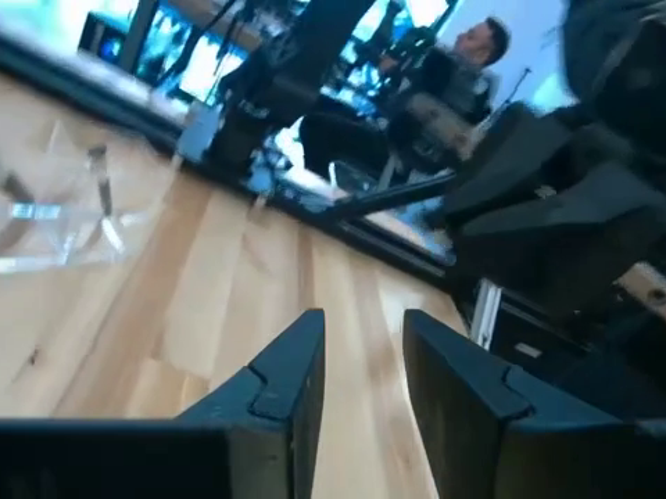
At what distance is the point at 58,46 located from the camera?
60.0 centimetres

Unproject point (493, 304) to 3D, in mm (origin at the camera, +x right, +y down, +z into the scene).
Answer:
(212, 73, 597)

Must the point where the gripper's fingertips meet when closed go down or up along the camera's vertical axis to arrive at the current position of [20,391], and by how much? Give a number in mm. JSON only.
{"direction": "down", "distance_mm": 56}

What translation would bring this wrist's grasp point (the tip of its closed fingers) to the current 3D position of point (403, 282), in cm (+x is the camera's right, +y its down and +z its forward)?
(8.6, 2.4, 49.8)

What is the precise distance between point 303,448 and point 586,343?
2.594 ft

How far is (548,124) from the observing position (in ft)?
0.582

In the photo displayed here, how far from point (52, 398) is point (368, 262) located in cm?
41.3

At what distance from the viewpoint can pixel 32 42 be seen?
543mm

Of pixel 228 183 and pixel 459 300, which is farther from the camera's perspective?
pixel 459 300

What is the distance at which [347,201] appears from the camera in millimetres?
588

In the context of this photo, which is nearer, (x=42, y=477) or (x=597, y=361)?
(x=42, y=477)

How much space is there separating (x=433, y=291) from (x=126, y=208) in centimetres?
41.4

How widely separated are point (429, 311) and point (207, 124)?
0.376 m

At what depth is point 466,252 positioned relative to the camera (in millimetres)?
156

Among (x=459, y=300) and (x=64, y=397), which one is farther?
(x=459, y=300)

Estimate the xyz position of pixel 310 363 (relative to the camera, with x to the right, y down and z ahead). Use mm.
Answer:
(-4, 19, 76)

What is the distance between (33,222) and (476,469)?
367mm

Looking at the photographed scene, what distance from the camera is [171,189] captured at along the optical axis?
1.567ft

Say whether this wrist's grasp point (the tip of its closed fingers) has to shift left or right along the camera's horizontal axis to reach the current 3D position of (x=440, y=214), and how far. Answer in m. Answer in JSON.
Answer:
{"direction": "right", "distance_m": 0.027}

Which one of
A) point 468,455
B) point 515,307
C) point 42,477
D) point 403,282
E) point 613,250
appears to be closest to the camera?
point 42,477

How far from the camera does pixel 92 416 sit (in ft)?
0.801

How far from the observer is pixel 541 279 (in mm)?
164

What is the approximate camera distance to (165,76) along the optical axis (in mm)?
2440

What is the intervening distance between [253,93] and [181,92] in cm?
230.1

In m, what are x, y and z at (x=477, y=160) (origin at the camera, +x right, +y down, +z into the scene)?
(0.055, -0.034, 0.172)

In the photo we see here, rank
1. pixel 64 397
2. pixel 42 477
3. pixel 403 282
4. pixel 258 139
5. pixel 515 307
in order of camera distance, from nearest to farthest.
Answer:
pixel 42 477 < pixel 64 397 < pixel 258 139 < pixel 403 282 < pixel 515 307

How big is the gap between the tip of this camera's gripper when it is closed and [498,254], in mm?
71
